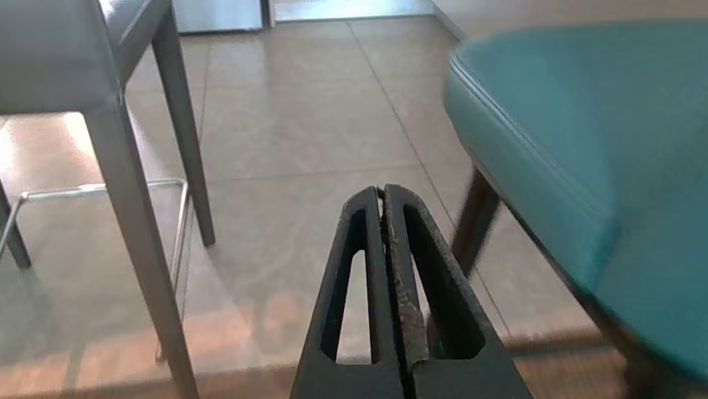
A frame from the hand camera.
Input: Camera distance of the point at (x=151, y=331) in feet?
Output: 3.4 ft
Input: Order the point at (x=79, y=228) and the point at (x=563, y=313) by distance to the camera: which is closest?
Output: the point at (x=563, y=313)
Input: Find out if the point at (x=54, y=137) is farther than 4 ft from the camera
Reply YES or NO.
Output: YES
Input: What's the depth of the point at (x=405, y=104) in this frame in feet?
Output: 6.1 ft
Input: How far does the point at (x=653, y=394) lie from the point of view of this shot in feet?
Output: 1.2 ft
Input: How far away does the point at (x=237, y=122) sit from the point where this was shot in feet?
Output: 5.6 ft
